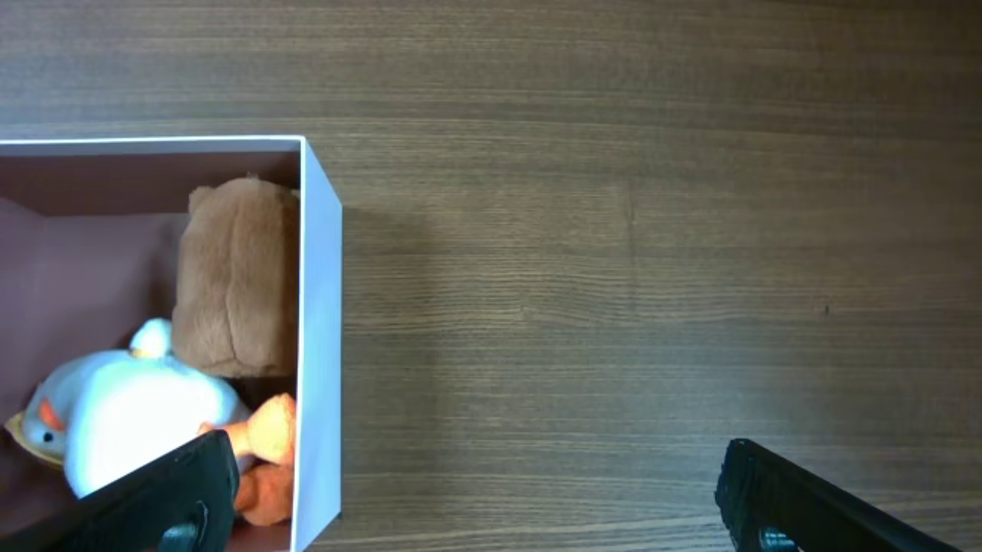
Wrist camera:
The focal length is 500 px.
How far past the fingertips, in the pointing direction, is the white duck at 120,405 (centimetres)? Tell me briefly.
=> Roughly 11.4cm.
how far in front of the tool tip is the brown toy at 233,321, along the approach
[centimetres] Tell me briefly.
=> Approx. 13.4cm.
Work out how far left or right the brown toy at 233,321 is from the claw. [centimetres] Tell me briefly.
=> 12.1cm left or so.
Sideways distance, fingertips to the white duck at 120,405 (centimetres)? Tell me briefly.
=> Looks like 17.4cm left.
